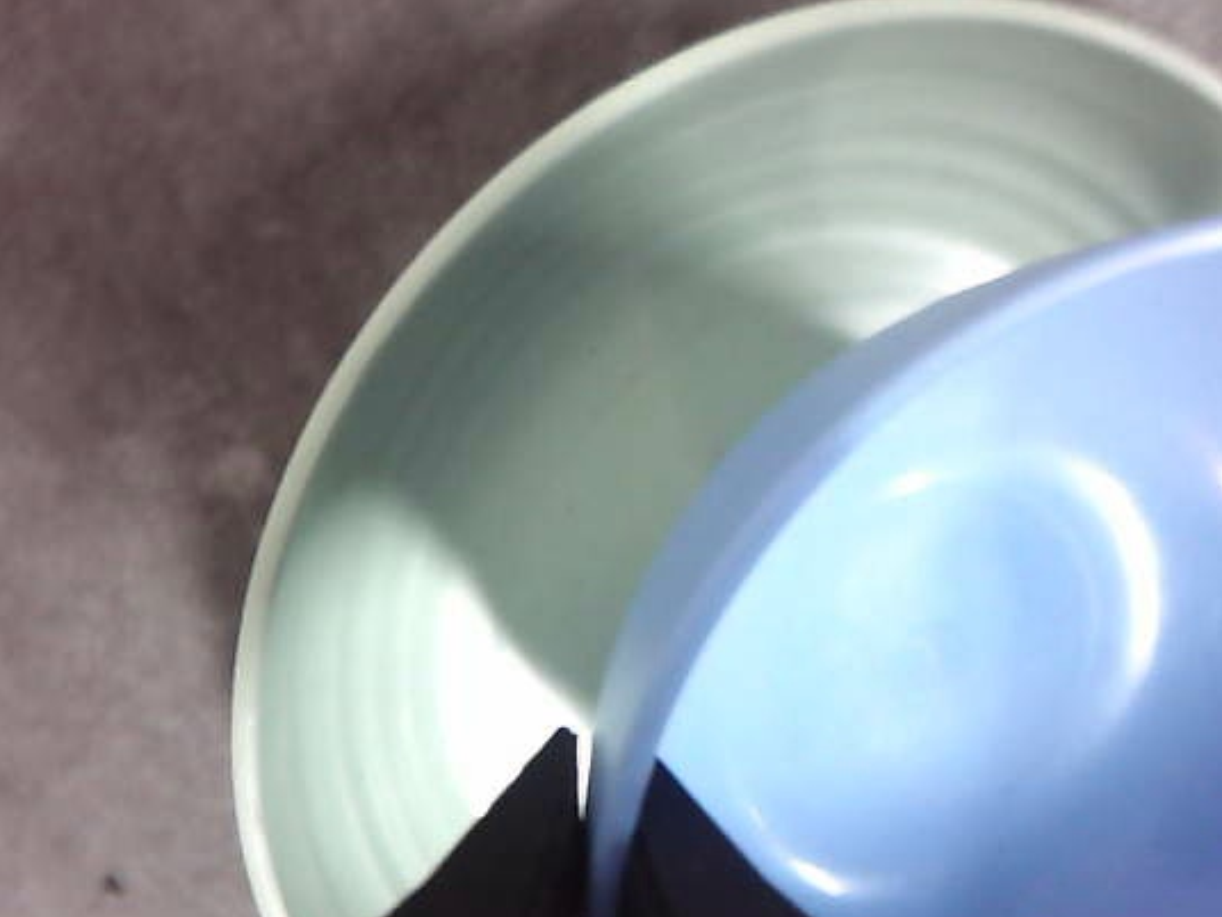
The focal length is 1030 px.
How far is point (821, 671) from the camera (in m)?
0.161
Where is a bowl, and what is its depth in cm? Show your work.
Position in the image: (835, 165)
Endpoints: (234, 707), (1110, 22)
Apparent size = √((1110 − 234)² + (707 − 22)²) = 1112 px
True size ≈ 14.9 cm
Depth = focal length × true size / apparent size = 1030 × 14.9 / 1112 = 13.8 cm
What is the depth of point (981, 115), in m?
0.150
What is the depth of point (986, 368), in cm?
13.8
